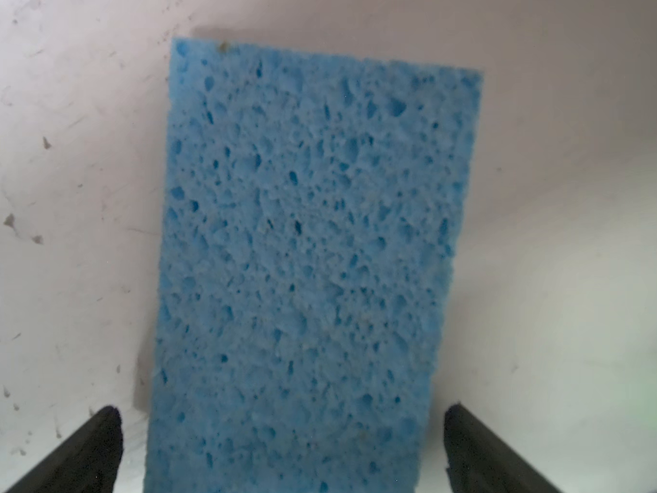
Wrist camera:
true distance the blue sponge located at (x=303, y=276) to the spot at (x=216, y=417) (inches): 1.7
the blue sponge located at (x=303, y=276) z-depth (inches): 3.3
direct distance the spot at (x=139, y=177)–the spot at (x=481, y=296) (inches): 4.1
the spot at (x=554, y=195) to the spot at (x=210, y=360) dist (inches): 4.1
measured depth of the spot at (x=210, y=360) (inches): 3.3
